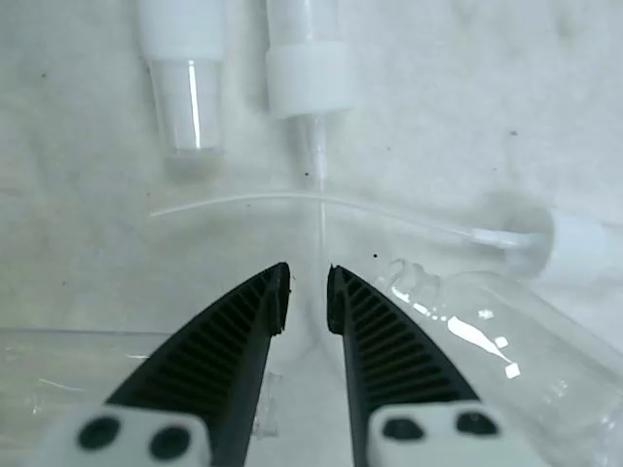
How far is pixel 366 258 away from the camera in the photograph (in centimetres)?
14.1

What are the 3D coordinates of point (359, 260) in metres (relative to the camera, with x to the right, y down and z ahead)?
(0.013, 0.009, 0.142)

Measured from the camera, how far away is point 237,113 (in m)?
0.13

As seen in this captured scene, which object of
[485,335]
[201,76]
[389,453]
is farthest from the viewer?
[485,335]

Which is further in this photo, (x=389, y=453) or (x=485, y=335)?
(x=485, y=335)

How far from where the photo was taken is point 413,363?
95 mm

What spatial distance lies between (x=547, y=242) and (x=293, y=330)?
8.5 cm

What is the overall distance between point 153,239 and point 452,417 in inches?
4.13

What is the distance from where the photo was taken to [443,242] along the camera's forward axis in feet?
0.46

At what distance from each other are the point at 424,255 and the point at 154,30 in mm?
98

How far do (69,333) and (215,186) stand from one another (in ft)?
0.25

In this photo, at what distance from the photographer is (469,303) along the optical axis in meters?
0.14

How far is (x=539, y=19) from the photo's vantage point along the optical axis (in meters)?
0.12

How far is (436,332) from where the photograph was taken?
0.15 m

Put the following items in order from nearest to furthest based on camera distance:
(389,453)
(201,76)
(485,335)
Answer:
(389,453) < (201,76) < (485,335)

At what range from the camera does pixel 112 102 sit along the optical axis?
0.13m

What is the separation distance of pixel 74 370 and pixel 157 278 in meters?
0.05

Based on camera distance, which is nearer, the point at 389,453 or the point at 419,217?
the point at 389,453

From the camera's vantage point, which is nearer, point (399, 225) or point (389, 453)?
point (389, 453)

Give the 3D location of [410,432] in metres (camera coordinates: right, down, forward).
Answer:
(0.015, 0.033, 0.073)

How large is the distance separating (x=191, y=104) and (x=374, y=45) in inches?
2.10

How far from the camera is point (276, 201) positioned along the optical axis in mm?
137

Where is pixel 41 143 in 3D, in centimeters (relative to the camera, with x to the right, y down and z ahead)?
(-8.5, -2.8, 13.4)
